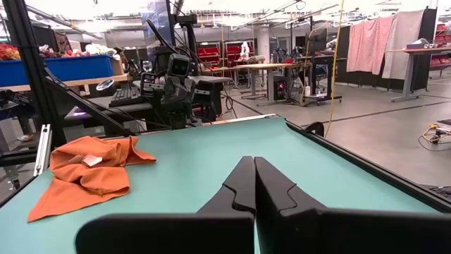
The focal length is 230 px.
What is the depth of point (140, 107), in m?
1.065
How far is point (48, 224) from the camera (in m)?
0.398
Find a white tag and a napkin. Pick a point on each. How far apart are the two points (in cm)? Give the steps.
White tag: at (91, 161), depth ≈ 51.9 cm
Napkin: at (83, 173), depth ≈ 48.8 cm
Gap across the image ≈ 2.0 cm
Depth gap = 51.9 - 48.8 = 3.1 cm
Total distance = √(gap across the image² + depth gap²) = √(2.0² + 3.1²) = 3.7 cm
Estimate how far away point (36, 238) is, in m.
0.370
